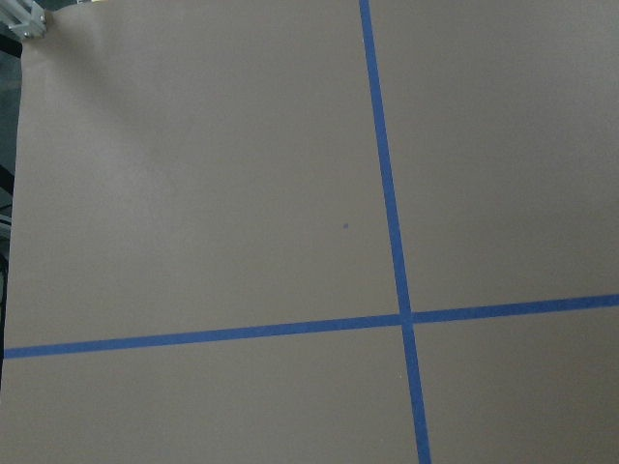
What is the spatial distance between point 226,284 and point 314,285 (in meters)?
0.085

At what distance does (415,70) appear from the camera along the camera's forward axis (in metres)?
0.441

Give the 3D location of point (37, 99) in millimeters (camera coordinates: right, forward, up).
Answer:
(-309, 507, 153)

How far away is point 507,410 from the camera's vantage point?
369mm

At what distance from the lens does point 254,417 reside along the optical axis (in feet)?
1.310

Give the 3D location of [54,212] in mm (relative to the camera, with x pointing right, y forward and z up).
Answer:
(-269, 474, 23)

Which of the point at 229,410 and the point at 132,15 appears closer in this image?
the point at 229,410

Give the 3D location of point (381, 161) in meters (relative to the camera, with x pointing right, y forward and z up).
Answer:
(0.069, 0.428, 0.069)

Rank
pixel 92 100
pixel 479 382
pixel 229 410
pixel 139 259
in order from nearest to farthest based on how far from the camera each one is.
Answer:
pixel 479 382, pixel 229 410, pixel 139 259, pixel 92 100

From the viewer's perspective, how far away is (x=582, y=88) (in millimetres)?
411

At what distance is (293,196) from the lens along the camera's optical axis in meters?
0.435

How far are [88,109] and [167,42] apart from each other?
115 mm

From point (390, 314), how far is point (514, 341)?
0.343ft

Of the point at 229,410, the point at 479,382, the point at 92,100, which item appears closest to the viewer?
the point at 479,382

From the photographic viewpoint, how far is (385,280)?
0.405m

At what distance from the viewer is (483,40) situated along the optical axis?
1.432 ft

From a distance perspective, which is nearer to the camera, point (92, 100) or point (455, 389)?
point (455, 389)

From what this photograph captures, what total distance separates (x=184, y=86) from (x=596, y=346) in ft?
1.509

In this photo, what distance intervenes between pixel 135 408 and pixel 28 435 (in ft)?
0.374

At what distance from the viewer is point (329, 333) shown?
40.3 cm

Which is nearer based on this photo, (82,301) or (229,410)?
(229,410)

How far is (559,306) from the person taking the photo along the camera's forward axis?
0.377 m

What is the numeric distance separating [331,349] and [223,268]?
0.417 ft
